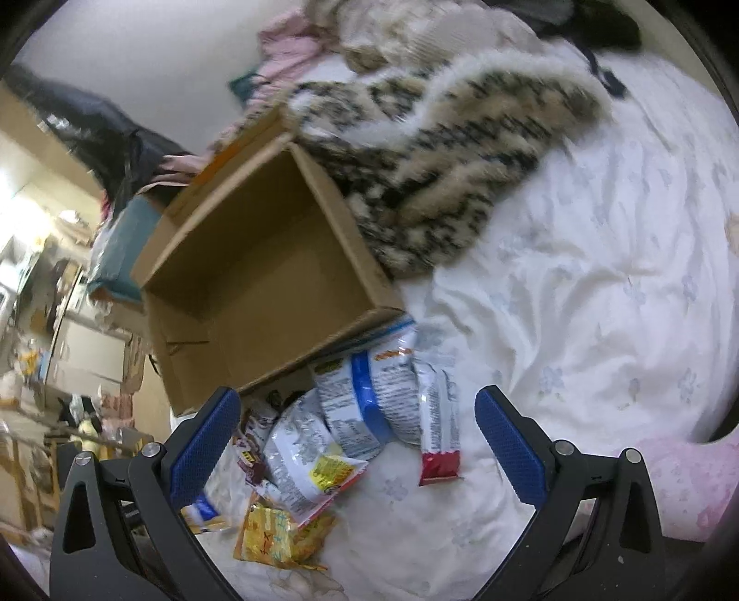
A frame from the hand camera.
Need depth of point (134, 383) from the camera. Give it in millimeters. 1783 millimeters
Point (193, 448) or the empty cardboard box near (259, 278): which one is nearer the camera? point (193, 448)
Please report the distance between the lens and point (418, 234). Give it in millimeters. 261 millimeters
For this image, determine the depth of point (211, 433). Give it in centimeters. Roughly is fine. 8 centimeters
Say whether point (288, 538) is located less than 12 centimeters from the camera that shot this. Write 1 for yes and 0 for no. 0
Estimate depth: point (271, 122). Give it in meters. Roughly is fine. 0.35 meters
